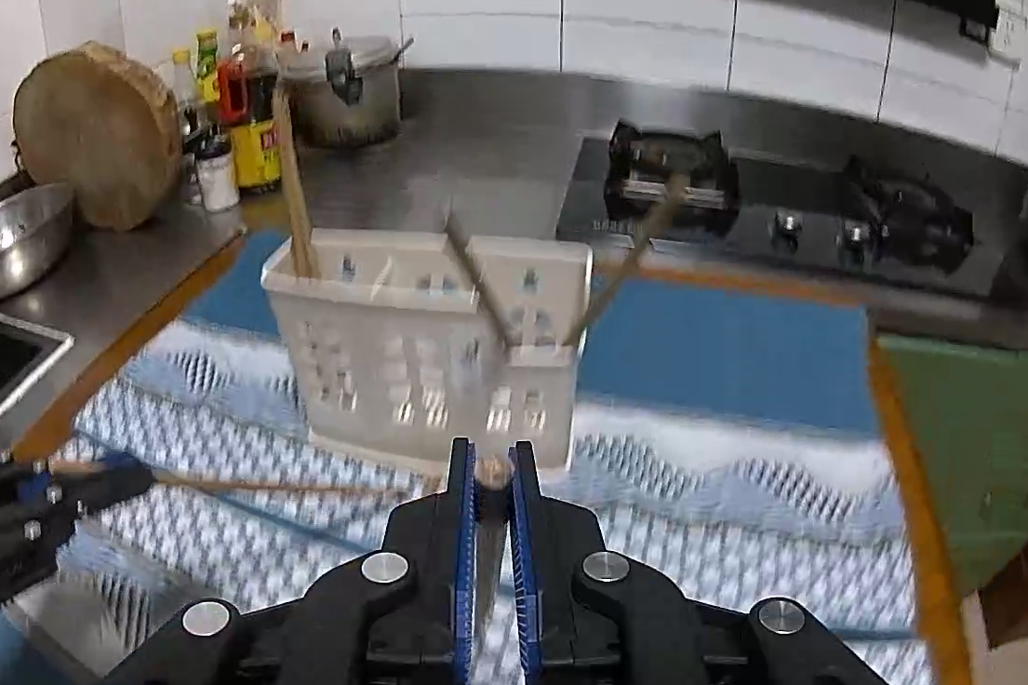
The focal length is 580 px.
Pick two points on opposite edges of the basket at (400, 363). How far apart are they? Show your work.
Physical span ≈ 16.1 cm
Edge pixels: (415, 470), (428, 234)
Span in the image = sqrt((428 - 415)^2 + (470 - 234)^2) = 236 px
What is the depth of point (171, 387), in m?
0.458
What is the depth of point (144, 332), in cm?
55.5
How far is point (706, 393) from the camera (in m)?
0.434
